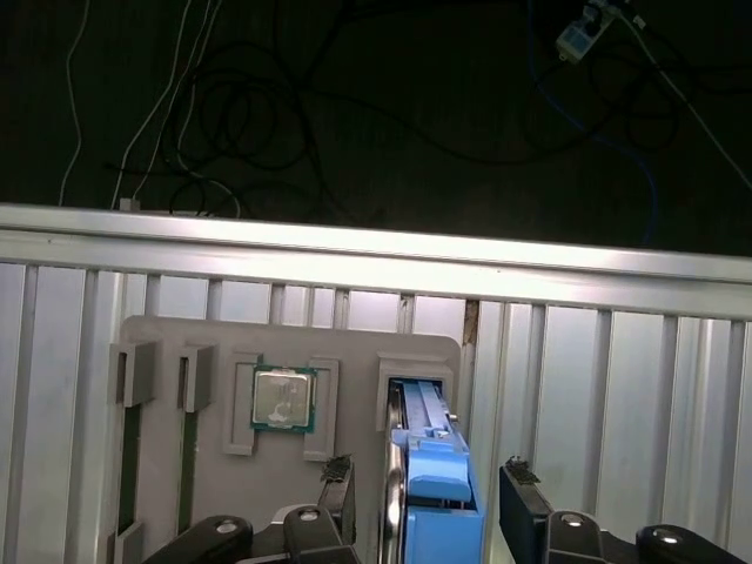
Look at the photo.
the processor chip located at x=283, y=390 depth - 26.5 cm
the processor chip located at x=283, y=390_width - 3.5 cm
